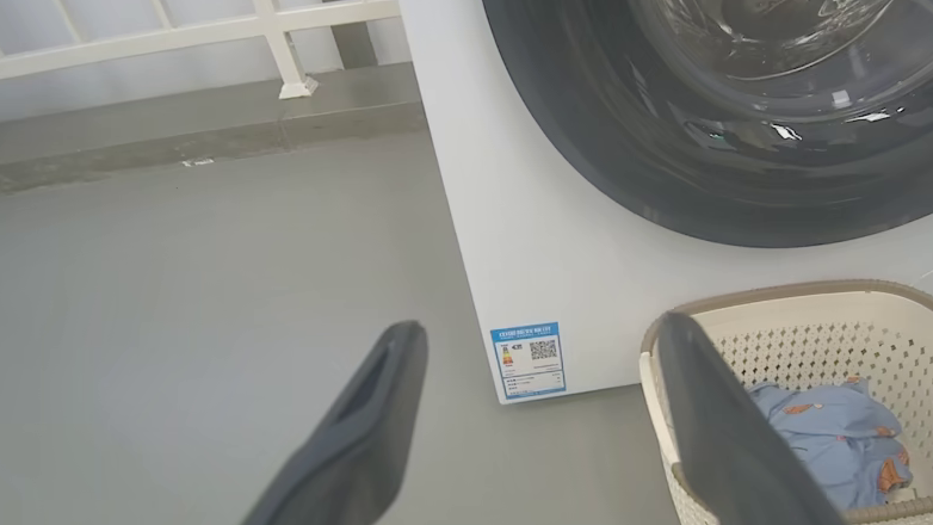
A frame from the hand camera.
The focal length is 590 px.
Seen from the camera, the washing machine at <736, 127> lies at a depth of 0.450m.
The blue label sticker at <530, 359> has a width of 0.065m.
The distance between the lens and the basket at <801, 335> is 0.591m.
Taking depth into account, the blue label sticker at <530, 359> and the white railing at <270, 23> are 0.903m apart.
